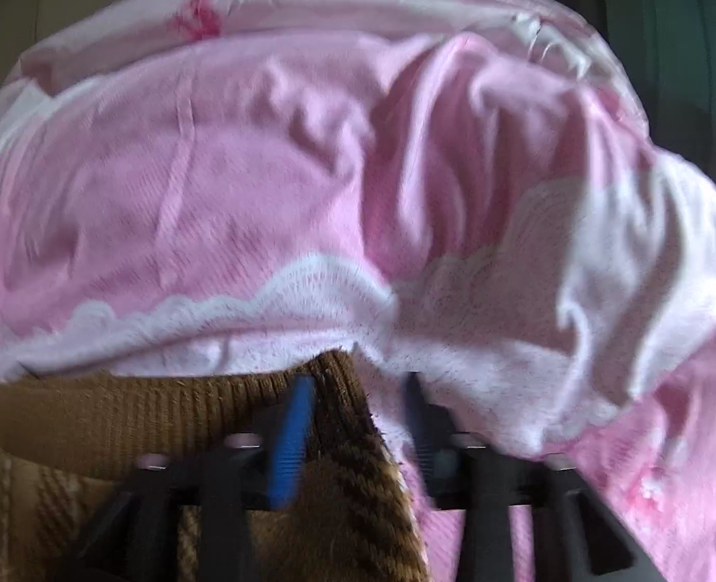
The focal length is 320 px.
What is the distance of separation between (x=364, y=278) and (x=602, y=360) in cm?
13.1

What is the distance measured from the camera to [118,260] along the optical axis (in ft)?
0.481

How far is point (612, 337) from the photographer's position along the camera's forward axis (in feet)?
0.398

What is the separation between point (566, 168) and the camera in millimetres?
133

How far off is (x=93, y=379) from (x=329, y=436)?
0.132 m

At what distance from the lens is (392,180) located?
0.172 metres

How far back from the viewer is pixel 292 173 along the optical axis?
0.556 feet

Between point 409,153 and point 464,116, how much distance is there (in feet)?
0.156

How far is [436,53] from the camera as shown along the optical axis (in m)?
0.201

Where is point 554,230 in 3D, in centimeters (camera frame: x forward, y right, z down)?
(13.1, 9.6, -3.0)

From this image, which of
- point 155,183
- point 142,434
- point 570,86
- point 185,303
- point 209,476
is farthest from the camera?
point 570,86

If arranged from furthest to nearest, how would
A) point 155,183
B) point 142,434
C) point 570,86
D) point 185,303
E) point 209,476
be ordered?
point 570,86
point 155,183
point 185,303
point 142,434
point 209,476

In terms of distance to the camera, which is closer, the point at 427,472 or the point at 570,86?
the point at 427,472

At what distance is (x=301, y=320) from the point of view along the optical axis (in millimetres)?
154

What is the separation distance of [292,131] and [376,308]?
0.123 meters

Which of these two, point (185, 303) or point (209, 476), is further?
point (185, 303)

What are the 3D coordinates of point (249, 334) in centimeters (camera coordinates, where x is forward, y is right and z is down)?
(15.1, -5.4, 2.2)

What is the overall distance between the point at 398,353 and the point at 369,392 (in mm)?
24

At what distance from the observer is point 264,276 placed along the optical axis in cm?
14.5

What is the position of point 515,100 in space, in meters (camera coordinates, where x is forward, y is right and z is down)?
(0.162, 0.103, -0.125)

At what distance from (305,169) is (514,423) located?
0.562 feet

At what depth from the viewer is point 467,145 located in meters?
0.167

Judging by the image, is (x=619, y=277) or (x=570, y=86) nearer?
(x=619, y=277)
